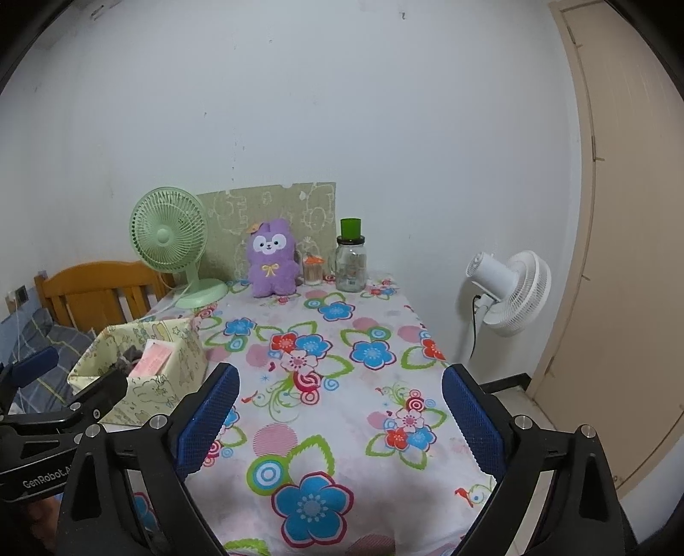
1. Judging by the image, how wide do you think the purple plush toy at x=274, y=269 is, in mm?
131 mm.
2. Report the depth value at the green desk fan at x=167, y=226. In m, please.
0.499 m.
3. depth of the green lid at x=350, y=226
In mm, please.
642 mm.
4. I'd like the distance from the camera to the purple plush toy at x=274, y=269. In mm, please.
668 mm.
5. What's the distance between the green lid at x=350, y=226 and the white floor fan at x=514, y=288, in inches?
20.7 in.
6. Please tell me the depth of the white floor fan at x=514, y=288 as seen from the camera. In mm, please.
675 mm.
